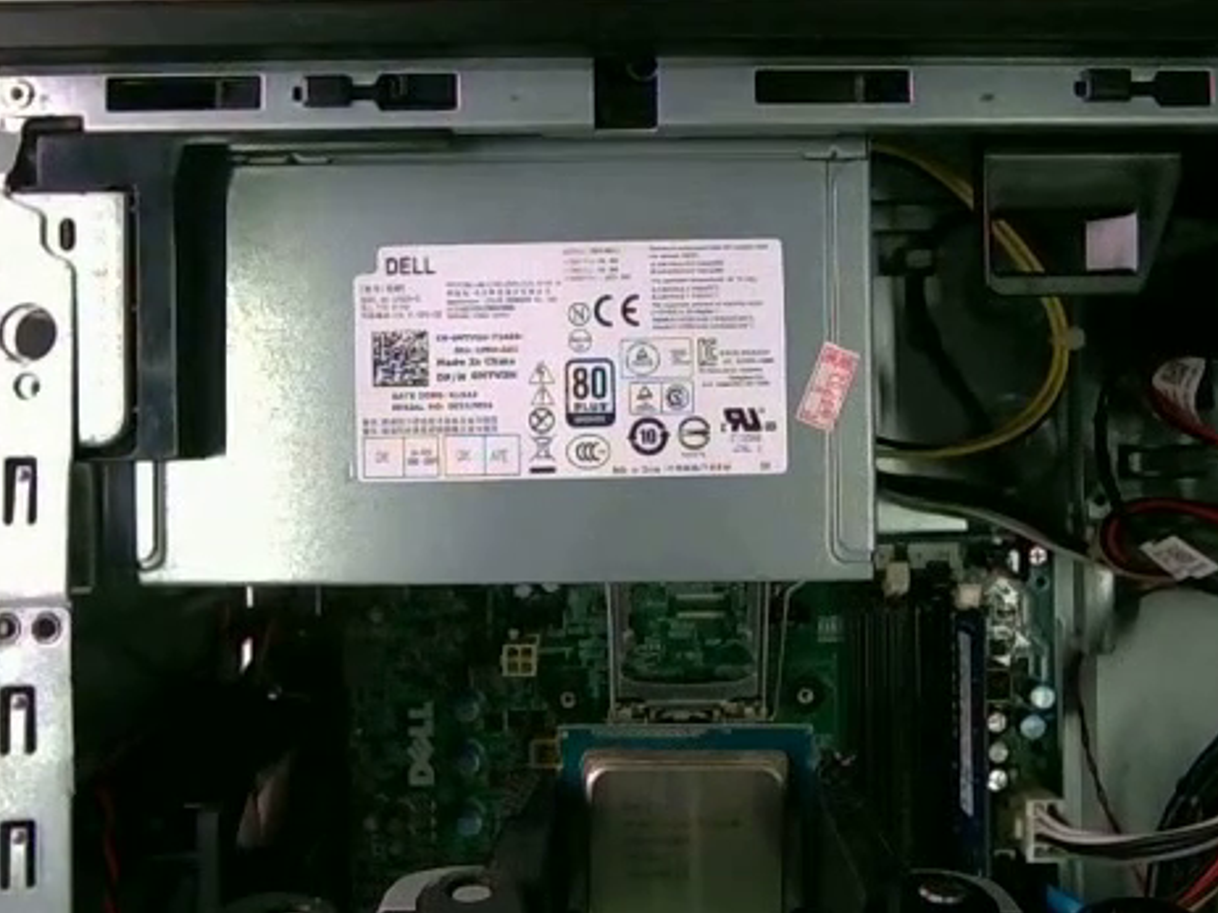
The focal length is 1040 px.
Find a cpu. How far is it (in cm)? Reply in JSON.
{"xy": [687, 861], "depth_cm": 14.5}
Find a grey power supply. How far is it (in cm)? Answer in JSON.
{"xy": [548, 364], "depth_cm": 18.8}
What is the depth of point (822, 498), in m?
0.19
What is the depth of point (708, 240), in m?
0.19
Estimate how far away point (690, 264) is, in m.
0.19
